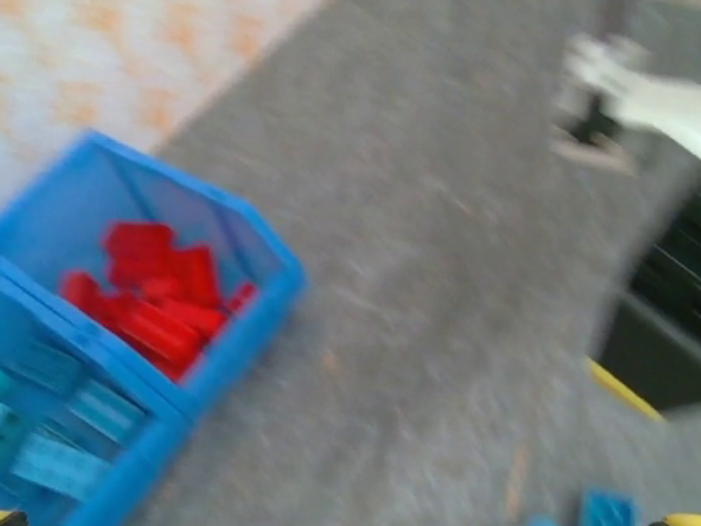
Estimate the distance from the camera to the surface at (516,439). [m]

Roughly 0.458 meters.

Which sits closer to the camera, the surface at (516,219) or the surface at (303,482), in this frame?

The surface at (303,482).

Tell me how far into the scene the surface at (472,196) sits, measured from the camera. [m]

Roughly 0.600 meters.

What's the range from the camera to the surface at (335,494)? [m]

Roughly 0.454 meters.

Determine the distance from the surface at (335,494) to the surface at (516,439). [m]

Roughly 0.141 meters.

